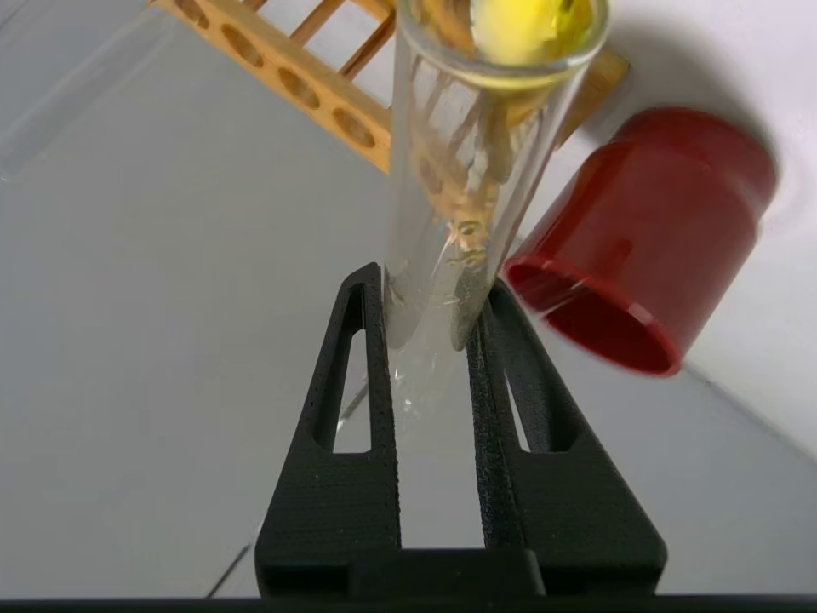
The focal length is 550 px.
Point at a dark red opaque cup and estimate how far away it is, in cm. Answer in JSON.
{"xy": [627, 260], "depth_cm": 20.0}
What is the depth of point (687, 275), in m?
0.20
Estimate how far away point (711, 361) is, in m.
0.40
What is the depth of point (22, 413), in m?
0.40
